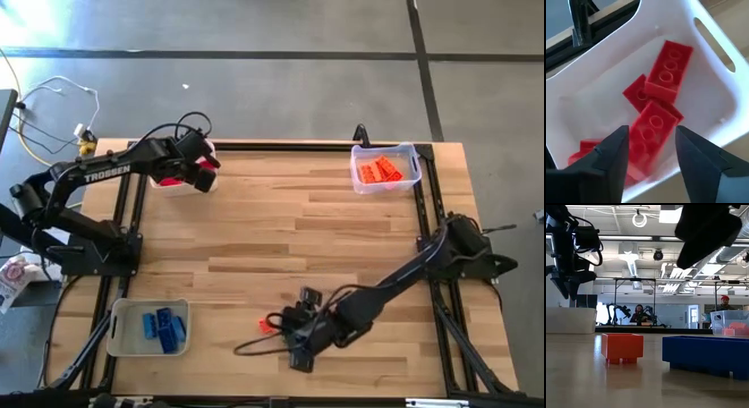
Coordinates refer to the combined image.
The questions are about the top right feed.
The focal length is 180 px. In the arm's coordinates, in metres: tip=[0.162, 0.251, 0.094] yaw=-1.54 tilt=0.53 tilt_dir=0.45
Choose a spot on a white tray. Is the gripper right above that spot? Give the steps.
White tray: pixel (741, 84)
Where the gripper would land: (662, 132)
Gap right in the picture ≈ 0.064 m
Gap up in the picture ≈ 0.037 m
Picture right, in the arm's axes = (cos(yaw), sin(yaw)) = (cos(-1.54), sin(-1.54)) = (0.031, -1.000)
Picture up, in the arm's axes = (-sin(yaw), cos(yaw)) = (1.000, 0.031)
Move = gap right × picture right + gap up × picture up = 0.064 × (0.031, -1.000) + 0.037 × (1.000, 0.031) = (0.039, -0.063) m
Target = tip + move = (0.162, 0.251) + (0.039, -0.063) = (0.201, 0.188) m
Length of the move = √(0.039² + (-0.063)²) = 0.074 m
Lined up (within 0.02 m)? 0.074 ≥ 0.02, so no
